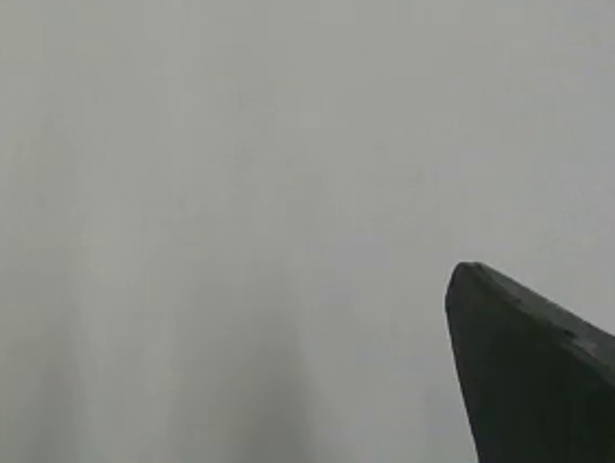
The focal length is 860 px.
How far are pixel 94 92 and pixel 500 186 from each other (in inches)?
5.14

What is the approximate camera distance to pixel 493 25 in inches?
12.14

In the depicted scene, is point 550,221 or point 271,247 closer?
point 271,247

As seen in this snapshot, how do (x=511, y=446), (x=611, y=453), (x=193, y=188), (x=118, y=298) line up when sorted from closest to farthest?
(x=611, y=453), (x=511, y=446), (x=118, y=298), (x=193, y=188)

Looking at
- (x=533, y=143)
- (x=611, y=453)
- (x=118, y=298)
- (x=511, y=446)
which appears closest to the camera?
(x=611, y=453)

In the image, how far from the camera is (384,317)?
244mm

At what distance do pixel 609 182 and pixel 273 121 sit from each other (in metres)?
0.109

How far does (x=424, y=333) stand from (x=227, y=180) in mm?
72

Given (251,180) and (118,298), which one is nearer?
(118,298)

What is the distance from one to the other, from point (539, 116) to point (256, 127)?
0.096m

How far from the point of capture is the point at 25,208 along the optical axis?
0.783 feet

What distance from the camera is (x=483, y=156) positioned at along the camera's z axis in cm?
27.8

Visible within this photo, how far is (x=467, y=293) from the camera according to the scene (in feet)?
0.485

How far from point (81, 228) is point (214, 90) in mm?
65

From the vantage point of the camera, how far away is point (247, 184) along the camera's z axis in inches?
10.11

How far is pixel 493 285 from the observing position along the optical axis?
13.8 centimetres

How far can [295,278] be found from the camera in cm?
24.5

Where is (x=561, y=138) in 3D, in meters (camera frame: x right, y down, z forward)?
(0.082, -0.031, 0.288)

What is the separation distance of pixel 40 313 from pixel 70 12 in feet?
0.360

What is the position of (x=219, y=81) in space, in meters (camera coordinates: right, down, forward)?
(-0.029, -0.049, 0.274)

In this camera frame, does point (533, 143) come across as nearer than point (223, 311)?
No

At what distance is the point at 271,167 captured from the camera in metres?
0.261

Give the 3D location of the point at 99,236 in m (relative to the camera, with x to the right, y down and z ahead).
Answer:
(-0.059, 0.002, 0.239)
